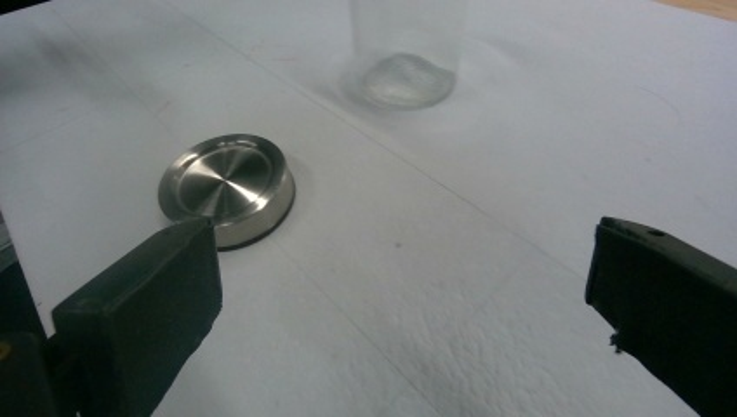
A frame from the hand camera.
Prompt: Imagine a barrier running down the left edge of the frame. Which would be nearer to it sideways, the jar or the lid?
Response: the lid

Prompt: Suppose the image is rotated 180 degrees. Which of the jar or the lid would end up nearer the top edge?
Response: the lid

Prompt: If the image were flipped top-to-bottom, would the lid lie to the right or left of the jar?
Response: left

